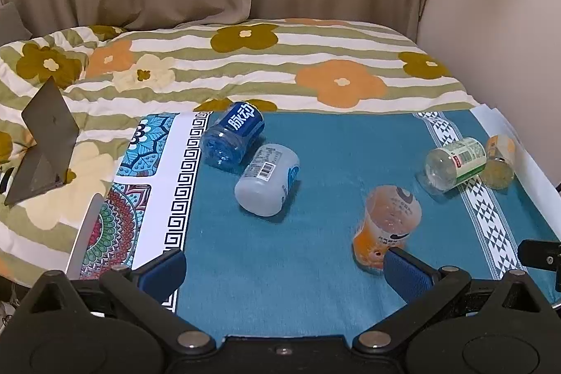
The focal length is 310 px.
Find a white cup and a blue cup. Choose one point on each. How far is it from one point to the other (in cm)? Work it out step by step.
White cup: at (268, 179), depth ~ 34.6 cm
Blue cup: at (231, 136), depth ~ 39.8 cm
Offset across the image ~ 7.7 cm
Depth offset = 39.8 - 34.6 = 5.2 cm
Distance = sqrt(offset across the image**2 + depth offset**2) = sqrt(7.7**2 + 5.2**2) = 9.3 cm
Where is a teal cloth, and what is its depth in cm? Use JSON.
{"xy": [315, 183], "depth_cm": 42.2}
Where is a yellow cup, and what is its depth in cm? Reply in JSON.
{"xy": [499, 161], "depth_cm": 39.0}
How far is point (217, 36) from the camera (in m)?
1.118
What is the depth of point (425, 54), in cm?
113.0
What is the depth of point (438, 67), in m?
1.017
